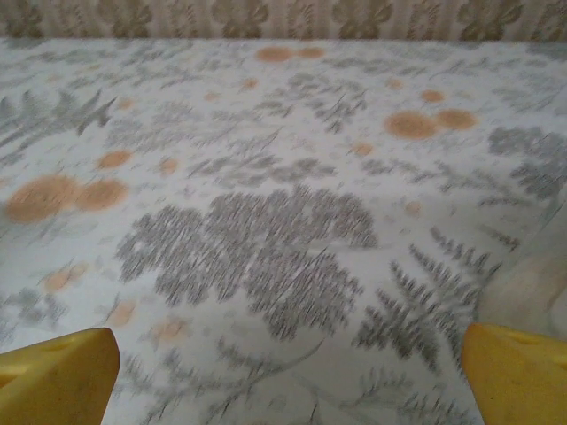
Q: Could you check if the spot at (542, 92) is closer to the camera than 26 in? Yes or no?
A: yes
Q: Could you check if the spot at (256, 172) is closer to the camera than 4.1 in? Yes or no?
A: no
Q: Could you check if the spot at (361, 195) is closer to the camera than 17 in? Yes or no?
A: yes
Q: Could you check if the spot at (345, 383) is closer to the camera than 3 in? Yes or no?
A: no
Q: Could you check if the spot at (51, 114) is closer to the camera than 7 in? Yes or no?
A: no
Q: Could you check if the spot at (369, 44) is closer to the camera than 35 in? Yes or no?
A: yes
